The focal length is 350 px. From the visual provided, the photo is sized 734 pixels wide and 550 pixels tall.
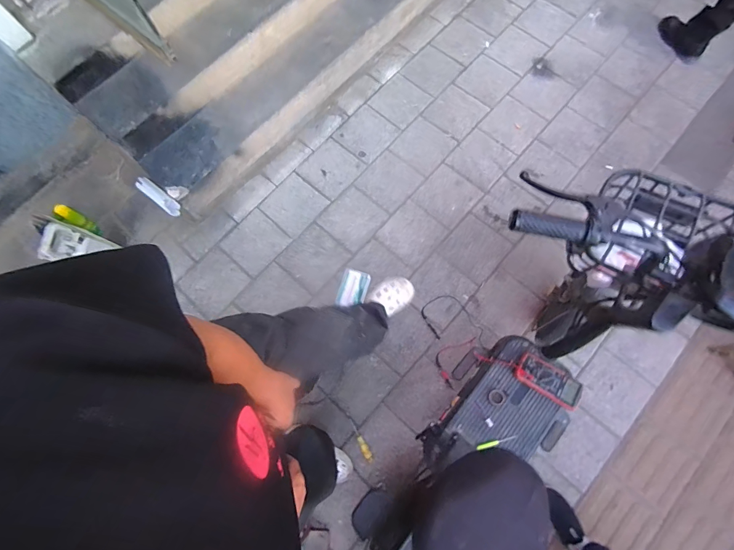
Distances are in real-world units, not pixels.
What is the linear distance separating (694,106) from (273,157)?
6.226 ft

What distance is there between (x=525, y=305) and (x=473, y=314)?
0.205m

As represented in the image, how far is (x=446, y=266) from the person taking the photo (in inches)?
52.99

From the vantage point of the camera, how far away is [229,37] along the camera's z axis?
1266 mm

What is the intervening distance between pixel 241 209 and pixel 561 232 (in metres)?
1.216

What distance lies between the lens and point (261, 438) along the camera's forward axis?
26.3cm

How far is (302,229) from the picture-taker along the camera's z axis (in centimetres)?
138.8

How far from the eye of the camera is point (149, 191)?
1.346 meters

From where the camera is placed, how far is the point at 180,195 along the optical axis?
125.4cm

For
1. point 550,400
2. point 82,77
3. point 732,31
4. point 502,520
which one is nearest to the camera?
point 502,520

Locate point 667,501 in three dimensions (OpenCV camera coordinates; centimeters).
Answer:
(109.5, 82.6, 126.3)

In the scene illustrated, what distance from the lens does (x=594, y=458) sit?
1.248 m

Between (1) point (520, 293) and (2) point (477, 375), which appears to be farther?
(1) point (520, 293)

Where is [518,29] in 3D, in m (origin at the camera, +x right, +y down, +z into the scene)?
(0.733, -1.186, 1.676)

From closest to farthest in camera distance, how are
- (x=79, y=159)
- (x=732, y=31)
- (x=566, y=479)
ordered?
1. (x=566, y=479)
2. (x=79, y=159)
3. (x=732, y=31)

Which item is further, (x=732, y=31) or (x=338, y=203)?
(x=732, y=31)

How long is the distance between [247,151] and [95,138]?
24.00 inches

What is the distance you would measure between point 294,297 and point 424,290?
1.639 ft

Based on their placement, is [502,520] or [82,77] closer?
[502,520]

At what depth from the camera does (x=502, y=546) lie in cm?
59.1

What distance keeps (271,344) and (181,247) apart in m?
0.984

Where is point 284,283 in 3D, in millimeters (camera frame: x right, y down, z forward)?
(-321, 32, 1343)

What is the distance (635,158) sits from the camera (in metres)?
1.473
